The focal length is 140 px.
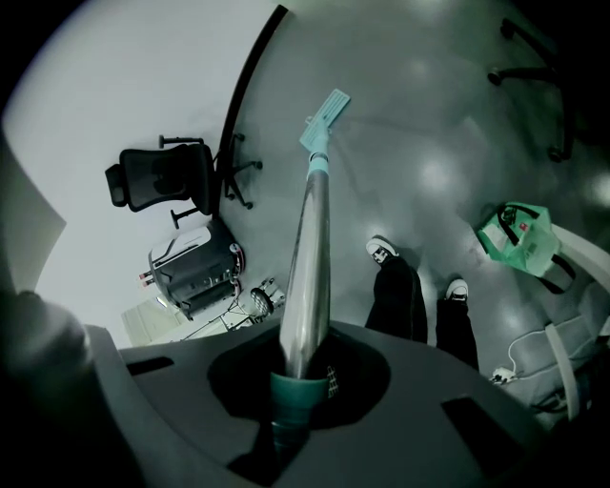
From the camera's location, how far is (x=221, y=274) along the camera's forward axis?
1573 millimetres

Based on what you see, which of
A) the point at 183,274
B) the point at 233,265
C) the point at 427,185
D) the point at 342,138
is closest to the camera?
the point at 427,185

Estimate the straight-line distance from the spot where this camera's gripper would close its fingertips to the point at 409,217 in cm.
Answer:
67.0

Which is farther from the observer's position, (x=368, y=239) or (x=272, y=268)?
(x=272, y=268)

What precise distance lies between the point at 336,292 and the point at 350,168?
77.6 cm

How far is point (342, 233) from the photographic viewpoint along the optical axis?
2.603 feet

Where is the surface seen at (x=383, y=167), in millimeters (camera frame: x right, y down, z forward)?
(349, -337, 551)

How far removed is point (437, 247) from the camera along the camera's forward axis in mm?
507

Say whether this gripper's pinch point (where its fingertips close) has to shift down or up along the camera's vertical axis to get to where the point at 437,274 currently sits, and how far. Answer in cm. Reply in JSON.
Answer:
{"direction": "down", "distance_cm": 9.4}

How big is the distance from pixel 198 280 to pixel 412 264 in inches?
73.56

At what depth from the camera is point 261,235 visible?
129.2 centimetres

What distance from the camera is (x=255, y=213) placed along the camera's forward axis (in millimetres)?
1229

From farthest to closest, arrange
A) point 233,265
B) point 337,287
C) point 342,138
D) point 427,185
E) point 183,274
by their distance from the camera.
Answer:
point 233,265 > point 183,274 > point 337,287 > point 342,138 > point 427,185

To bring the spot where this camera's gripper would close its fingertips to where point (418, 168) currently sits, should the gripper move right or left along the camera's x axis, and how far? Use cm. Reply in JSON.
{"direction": "right", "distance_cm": 47.7}

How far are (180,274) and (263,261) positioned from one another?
89.7 cm

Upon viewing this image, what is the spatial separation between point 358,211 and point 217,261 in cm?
150.9

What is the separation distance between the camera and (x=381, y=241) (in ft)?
2.10

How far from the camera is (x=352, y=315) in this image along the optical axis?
3.100 feet

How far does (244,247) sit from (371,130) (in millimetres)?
1564

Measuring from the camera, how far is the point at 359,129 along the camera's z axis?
1.775ft

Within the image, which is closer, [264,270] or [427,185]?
[427,185]

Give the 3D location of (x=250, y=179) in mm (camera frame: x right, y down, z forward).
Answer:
(-472, -545, 1134)

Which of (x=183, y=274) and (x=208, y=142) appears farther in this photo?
(x=183, y=274)

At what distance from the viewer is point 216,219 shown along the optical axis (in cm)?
171.0

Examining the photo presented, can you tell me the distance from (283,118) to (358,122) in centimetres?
51.2

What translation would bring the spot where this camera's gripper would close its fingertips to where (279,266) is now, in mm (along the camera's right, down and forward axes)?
(-223, 159, 1174)

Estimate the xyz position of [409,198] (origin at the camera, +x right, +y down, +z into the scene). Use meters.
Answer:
(0.450, -0.192, 0.528)
